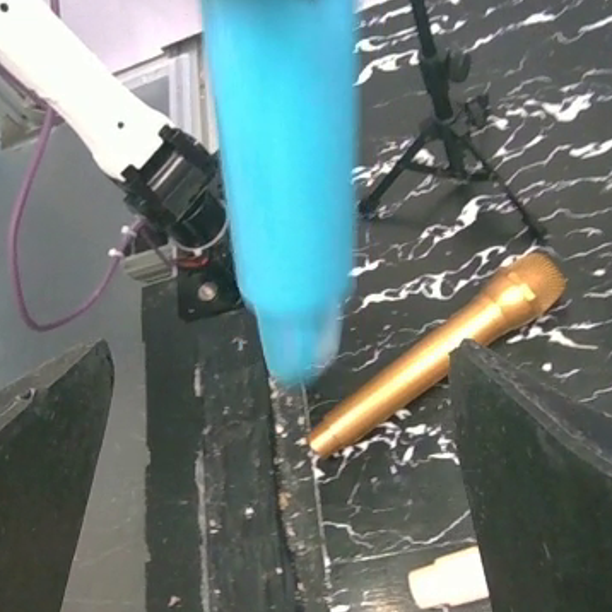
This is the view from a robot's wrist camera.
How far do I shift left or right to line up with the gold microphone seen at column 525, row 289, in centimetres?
Right by 18.2 centimetres
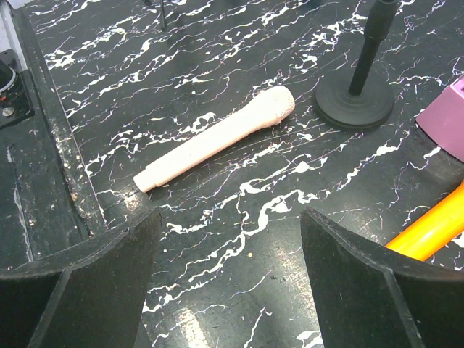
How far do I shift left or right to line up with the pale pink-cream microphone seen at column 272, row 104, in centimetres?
Right by 5.4 centimetres
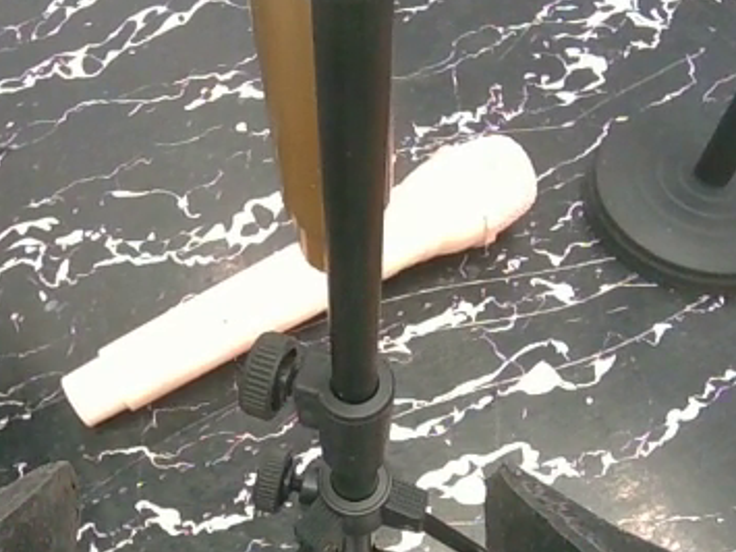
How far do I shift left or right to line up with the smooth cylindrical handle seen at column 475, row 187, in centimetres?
Right by 8.6 centimetres
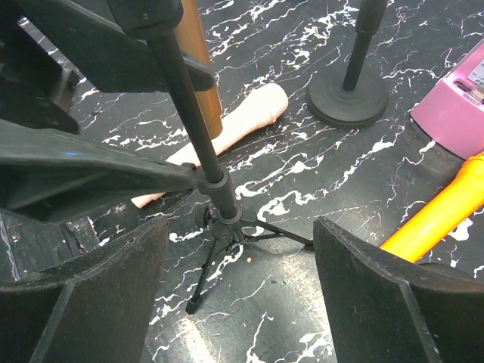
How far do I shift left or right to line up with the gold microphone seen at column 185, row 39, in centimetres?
Left by 4.6 centimetres
